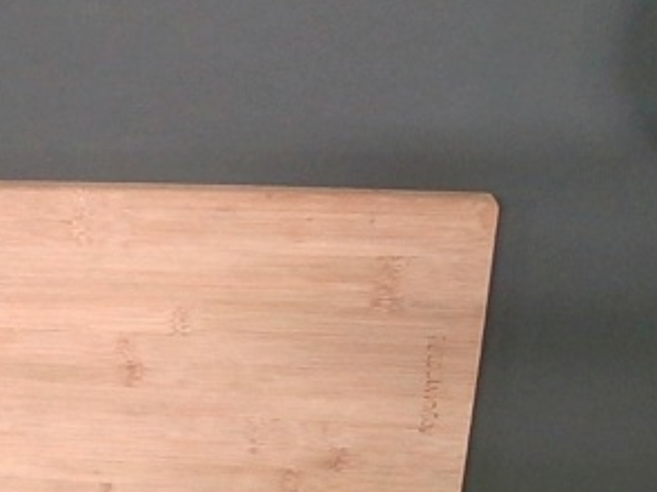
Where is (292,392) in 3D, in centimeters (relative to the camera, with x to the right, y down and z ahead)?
(-2.3, 9.2, 53.8)

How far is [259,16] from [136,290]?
0.571 ft

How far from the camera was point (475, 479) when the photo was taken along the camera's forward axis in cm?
57.7

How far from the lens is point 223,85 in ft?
1.59

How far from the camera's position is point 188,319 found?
518mm

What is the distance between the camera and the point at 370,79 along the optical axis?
48.7 centimetres

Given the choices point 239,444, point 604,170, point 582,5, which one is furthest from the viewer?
point 239,444

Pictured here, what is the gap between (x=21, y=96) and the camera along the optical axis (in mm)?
482

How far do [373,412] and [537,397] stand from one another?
0.10 meters

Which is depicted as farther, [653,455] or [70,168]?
[653,455]

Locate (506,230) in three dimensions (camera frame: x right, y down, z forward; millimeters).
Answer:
(101, -8, 520)

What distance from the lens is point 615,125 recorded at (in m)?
0.50

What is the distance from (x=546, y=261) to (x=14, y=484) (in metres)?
0.37

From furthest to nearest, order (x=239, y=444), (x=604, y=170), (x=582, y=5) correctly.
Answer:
1. (x=239, y=444)
2. (x=604, y=170)
3. (x=582, y=5)

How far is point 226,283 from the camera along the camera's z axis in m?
0.51

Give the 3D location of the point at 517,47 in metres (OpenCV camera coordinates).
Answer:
(0.099, -0.106, 0.485)

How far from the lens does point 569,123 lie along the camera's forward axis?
0.50 meters

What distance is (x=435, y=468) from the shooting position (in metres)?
0.56

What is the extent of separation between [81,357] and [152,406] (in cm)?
5.5

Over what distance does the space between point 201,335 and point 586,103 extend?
0.836 ft

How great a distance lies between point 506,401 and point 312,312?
0.456 feet

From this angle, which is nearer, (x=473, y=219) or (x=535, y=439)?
(x=473, y=219)
